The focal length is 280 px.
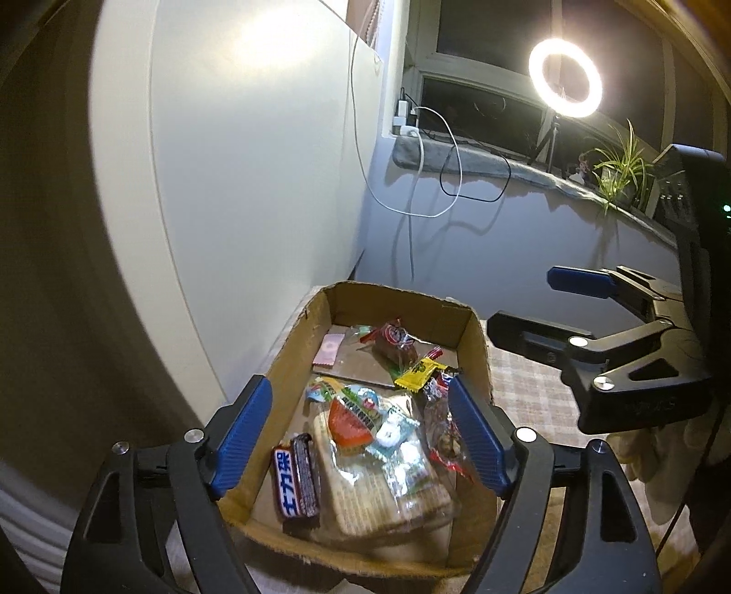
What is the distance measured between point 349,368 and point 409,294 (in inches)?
3.84

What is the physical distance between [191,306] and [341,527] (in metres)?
0.169

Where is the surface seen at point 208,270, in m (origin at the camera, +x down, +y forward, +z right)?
(-0.023, 0.175, -0.106)

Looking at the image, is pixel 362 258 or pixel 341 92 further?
pixel 362 258

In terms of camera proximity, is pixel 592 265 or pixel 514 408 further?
pixel 592 265

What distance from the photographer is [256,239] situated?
228 millimetres

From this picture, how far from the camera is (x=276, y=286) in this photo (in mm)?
287

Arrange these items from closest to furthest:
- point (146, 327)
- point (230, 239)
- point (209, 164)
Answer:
1. point (146, 327)
2. point (209, 164)
3. point (230, 239)

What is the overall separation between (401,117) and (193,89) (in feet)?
2.398

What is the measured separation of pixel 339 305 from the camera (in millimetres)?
312

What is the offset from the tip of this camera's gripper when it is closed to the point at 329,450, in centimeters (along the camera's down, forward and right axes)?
(6.2, 3.6, -2.0)

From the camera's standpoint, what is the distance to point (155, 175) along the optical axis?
4.02 inches

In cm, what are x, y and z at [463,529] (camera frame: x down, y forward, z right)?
(15.9, 13.9, 7.2)

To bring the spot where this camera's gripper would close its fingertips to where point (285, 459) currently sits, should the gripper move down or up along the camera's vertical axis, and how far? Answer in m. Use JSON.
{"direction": "down", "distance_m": 0.074}

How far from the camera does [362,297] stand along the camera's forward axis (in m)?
0.301

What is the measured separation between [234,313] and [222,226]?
0.251 ft

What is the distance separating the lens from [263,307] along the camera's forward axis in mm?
271

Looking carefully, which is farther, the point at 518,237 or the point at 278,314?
the point at 518,237

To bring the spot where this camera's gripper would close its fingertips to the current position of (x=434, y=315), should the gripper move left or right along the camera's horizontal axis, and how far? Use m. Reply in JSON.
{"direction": "right", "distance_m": 0.079}

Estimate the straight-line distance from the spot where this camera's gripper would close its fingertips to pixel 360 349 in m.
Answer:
0.164

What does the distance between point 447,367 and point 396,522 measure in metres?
0.156

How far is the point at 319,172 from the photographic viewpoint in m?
0.320

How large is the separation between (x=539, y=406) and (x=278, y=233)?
334mm

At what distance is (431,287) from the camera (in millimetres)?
791

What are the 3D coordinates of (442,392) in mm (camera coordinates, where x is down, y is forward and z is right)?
(71, 211, 65)

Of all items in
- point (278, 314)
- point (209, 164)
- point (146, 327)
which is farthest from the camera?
point (278, 314)

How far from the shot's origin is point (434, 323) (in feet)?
0.978
